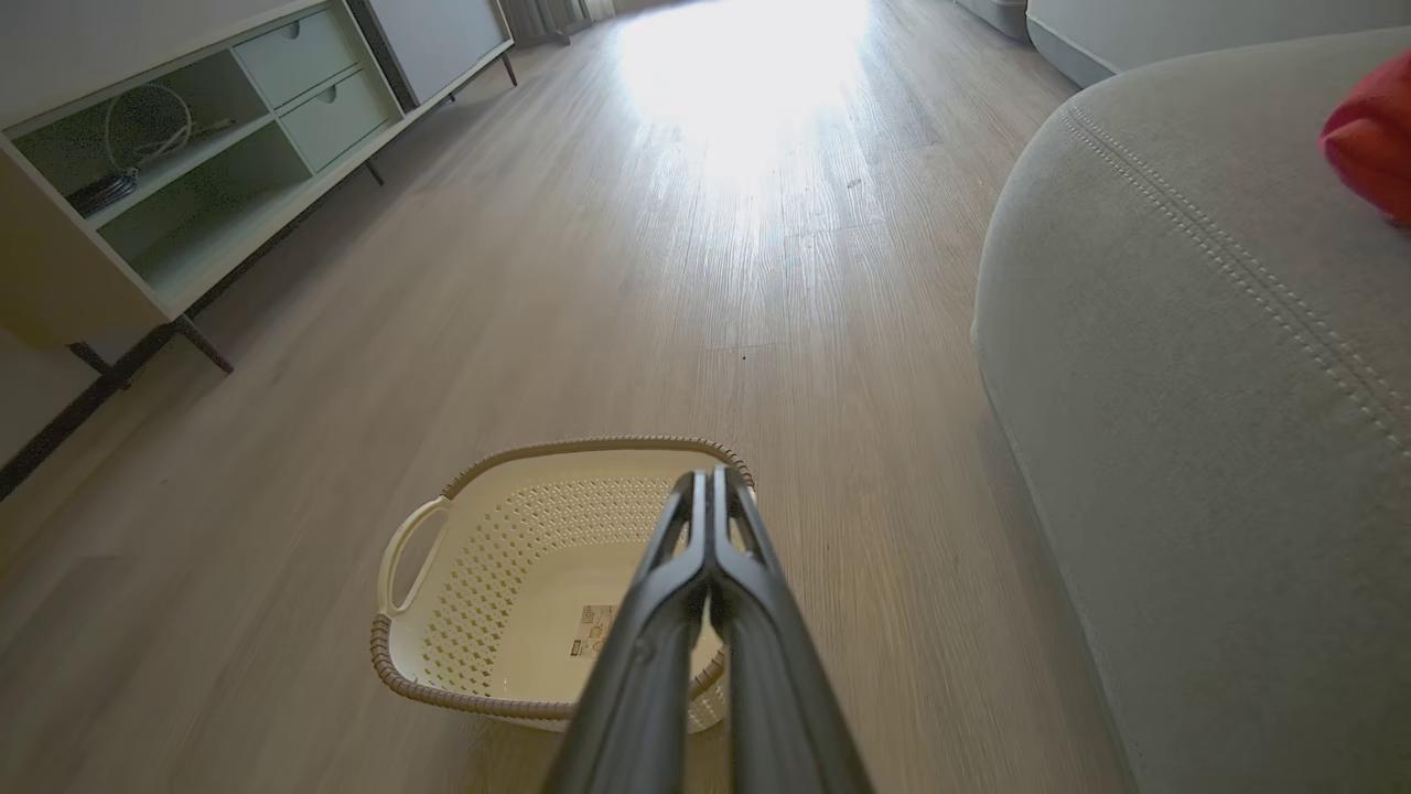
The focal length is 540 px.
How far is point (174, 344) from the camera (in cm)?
123.4
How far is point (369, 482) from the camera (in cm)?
75.1
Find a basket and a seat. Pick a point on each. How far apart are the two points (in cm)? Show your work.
Basket: pixel (419, 618), depth ≈ 43.3 cm
Seat: pixel (1191, 364), depth ≈ 26.1 cm
Difference across the image ≈ 51.0 cm
Depth difference = 43.3 − 26.1 = 17.2 cm
Straight-line distance = √(difference across the image² + depth difference²) = √(51.0² + 17.2²) = 53.8 cm
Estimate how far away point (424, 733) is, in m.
0.49
